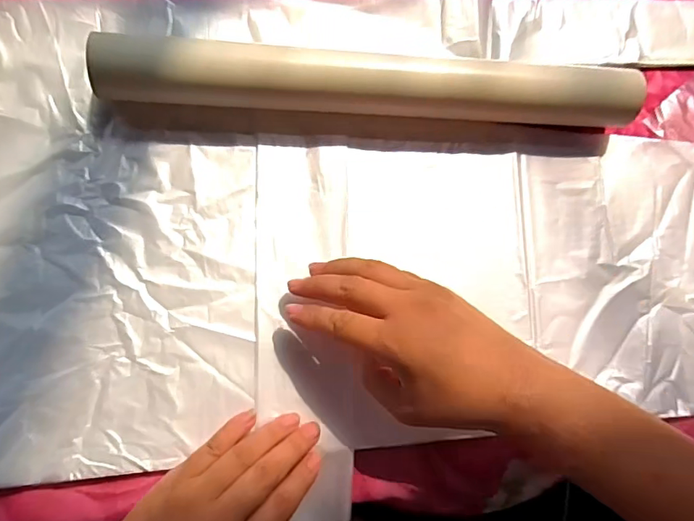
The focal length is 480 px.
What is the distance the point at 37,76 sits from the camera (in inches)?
11.84

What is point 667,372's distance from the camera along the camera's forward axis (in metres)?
0.347

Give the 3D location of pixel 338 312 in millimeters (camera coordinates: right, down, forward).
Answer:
(-6, 30, 272)

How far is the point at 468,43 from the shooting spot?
34.8 centimetres

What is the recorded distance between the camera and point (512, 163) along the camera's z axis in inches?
13.70

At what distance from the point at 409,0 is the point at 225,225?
207 millimetres

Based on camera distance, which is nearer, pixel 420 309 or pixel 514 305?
pixel 420 309

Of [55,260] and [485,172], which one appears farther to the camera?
[485,172]

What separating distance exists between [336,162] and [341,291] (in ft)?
0.331

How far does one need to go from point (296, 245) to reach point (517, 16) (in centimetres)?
23.5

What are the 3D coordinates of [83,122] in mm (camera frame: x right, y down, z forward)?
(-173, -90, 305)

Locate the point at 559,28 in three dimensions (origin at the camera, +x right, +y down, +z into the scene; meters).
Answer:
(0.156, -0.171, 0.363)

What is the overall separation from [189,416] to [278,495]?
0.075m

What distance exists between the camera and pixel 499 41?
0.359 m

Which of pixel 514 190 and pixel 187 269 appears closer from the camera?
pixel 187 269

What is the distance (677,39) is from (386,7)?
22.4 cm

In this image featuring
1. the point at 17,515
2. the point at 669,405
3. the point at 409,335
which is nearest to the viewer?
the point at 409,335

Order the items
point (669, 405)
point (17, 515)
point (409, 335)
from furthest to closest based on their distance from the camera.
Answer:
point (669, 405)
point (17, 515)
point (409, 335)

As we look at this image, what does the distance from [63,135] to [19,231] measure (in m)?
0.068

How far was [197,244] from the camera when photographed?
311 mm

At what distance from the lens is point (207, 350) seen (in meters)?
0.305

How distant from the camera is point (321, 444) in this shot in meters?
0.306

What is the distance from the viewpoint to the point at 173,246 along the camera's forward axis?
30.8 cm
